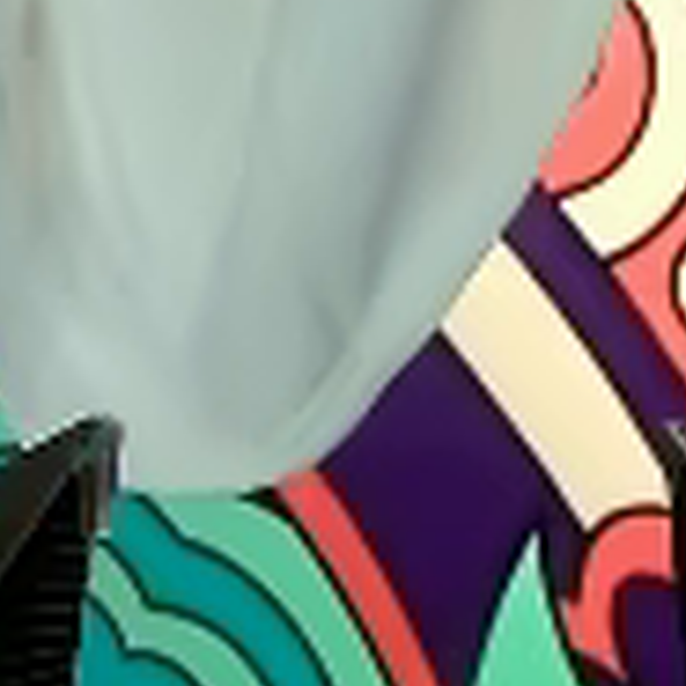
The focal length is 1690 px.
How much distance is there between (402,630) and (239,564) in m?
0.039

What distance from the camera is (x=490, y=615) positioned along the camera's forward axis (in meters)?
0.330

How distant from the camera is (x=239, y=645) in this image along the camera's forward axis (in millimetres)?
361

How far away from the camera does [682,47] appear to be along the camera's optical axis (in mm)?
285

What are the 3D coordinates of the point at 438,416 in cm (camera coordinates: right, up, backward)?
(1.8, -1.4, -32.5)

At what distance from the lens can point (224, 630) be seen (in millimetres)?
362

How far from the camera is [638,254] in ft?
0.978

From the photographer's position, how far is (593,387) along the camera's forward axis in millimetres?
308

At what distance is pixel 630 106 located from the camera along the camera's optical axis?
11.47 inches

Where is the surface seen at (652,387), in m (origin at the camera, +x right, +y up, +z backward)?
(0.056, -0.008, -0.303)

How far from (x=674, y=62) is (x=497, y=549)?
3.93 inches

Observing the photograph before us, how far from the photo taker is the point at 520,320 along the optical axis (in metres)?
0.312

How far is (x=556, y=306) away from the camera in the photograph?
0.308 meters

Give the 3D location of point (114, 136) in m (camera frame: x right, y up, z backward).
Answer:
(-0.045, 0.041, -0.331)
